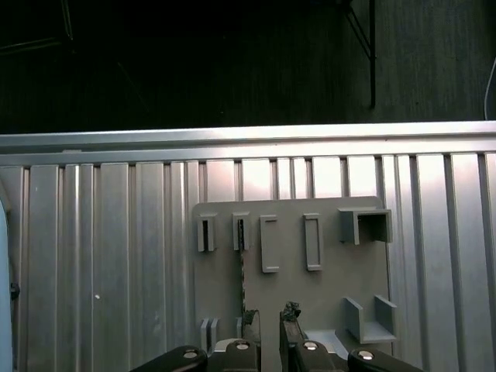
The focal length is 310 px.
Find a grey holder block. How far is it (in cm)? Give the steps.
Location: (377, 331)
Edge pixels: (345, 321), (395, 318)
Apparent size = √((395 - 345)² + (321 - 318)²) = 50 px
True size ≈ 5.0 cm
Distance = focal length · true size / apparent size = 310 · 5.0 / 50 = 31.0 cm
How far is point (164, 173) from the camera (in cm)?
34.9
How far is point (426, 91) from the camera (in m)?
1.188
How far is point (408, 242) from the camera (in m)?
0.341
